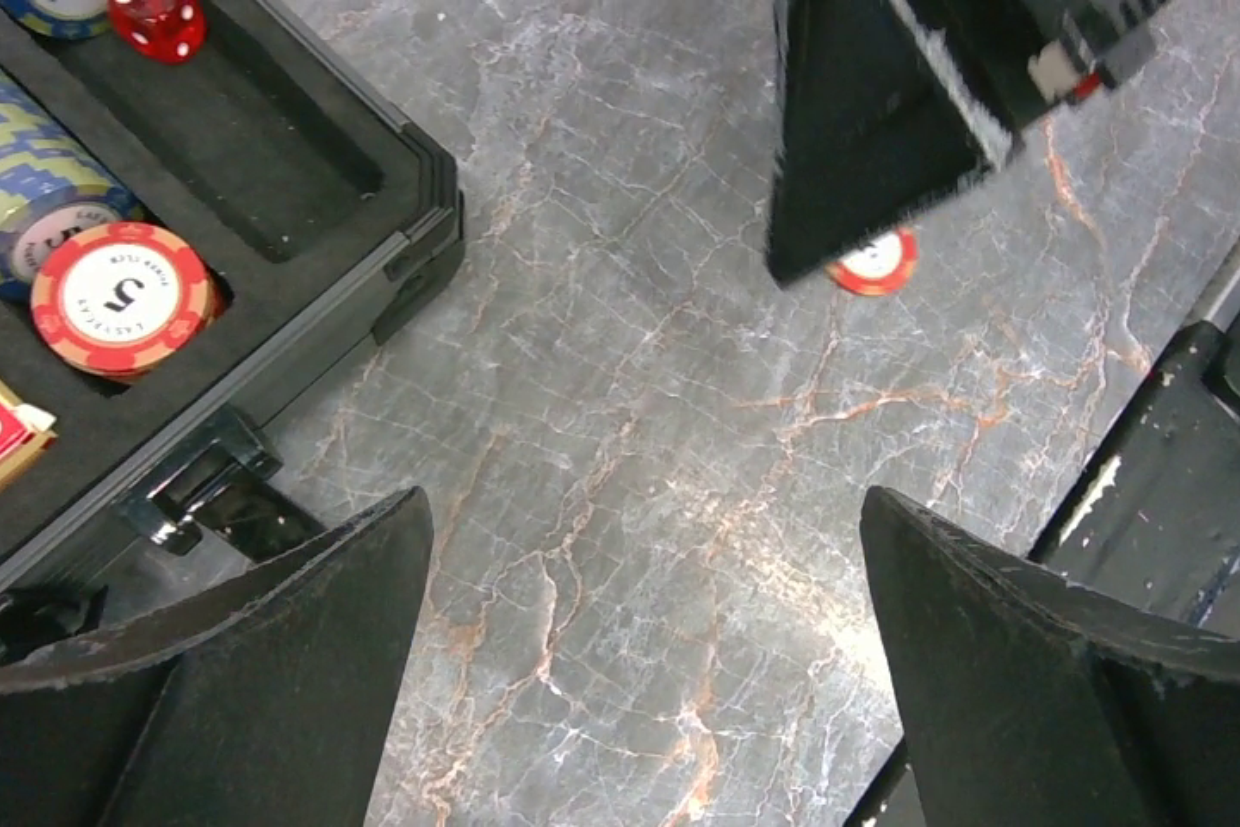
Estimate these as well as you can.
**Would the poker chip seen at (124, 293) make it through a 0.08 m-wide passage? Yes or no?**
yes

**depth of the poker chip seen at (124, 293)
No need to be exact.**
Its depth is about 19 cm.

